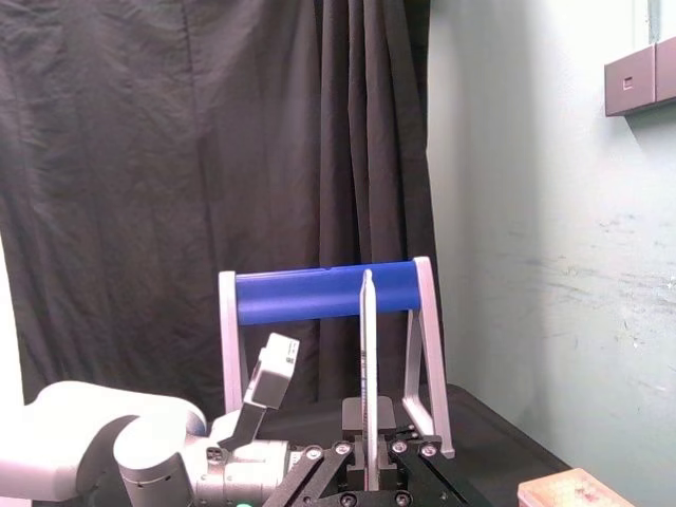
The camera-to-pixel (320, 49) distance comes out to 1.1 m.
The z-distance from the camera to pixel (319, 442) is 0.6 m.
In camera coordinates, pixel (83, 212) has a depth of 1.3 m.
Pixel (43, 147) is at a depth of 1.3 m.
